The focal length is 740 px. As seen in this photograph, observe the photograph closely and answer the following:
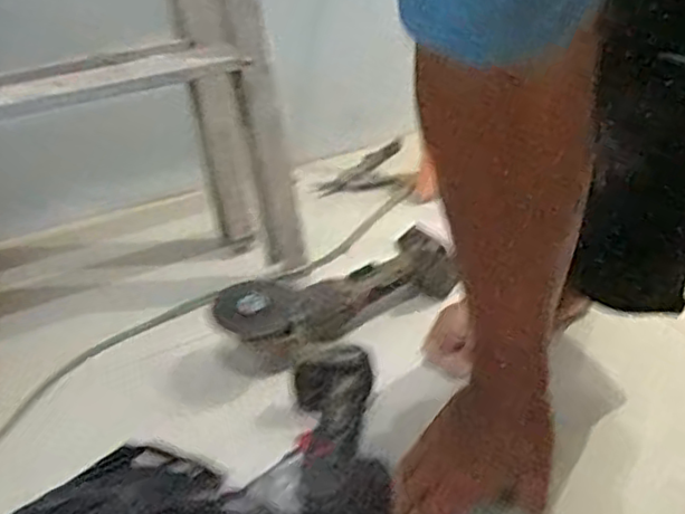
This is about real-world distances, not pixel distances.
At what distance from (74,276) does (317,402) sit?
47.8 cm

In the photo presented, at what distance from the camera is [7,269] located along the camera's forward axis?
3.389ft

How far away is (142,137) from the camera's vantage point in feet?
4.75

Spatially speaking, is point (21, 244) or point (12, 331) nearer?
point (12, 331)

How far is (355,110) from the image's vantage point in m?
1.34

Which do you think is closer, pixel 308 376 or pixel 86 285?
pixel 308 376

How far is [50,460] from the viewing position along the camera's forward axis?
761mm

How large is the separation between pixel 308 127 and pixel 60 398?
0.66 metres

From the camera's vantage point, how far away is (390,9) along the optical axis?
1347mm

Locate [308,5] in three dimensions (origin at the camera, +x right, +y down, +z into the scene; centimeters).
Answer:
(-5.7, -42.9, 125.7)

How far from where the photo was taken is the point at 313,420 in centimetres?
76.9

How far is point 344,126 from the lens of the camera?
4.371 ft

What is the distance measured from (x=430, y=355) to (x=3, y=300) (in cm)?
57.7

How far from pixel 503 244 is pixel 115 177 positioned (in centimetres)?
110.0

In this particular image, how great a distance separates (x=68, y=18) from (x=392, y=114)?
58.4 cm

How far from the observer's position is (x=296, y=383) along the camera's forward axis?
788mm

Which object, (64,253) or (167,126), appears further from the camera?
(167,126)

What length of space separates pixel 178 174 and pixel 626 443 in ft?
3.47

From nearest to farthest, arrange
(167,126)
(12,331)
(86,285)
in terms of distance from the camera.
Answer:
(12,331) → (86,285) → (167,126)

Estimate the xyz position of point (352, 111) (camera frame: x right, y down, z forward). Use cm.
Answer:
(1.8, -26.4, 133.9)

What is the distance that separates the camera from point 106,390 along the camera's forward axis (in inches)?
33.29

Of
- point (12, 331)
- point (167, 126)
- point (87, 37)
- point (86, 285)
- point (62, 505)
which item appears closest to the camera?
point (62, 505)

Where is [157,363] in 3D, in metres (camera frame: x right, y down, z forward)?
(-0.225, 0.129, 0.888)
